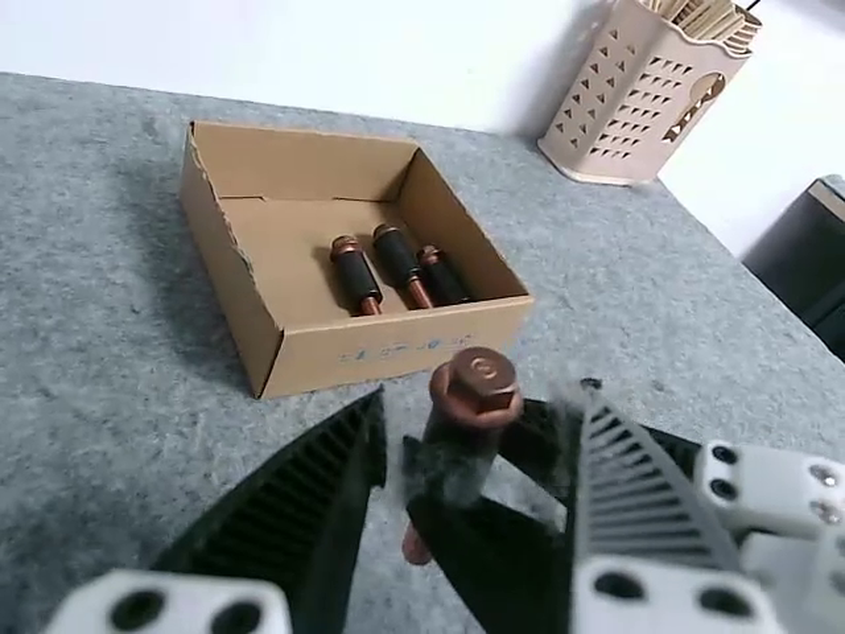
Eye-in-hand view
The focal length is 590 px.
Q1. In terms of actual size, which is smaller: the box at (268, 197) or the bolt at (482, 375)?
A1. the bolt

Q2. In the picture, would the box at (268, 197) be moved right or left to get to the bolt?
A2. right

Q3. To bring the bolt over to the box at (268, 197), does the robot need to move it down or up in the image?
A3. up

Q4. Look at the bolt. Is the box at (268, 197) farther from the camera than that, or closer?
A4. farther

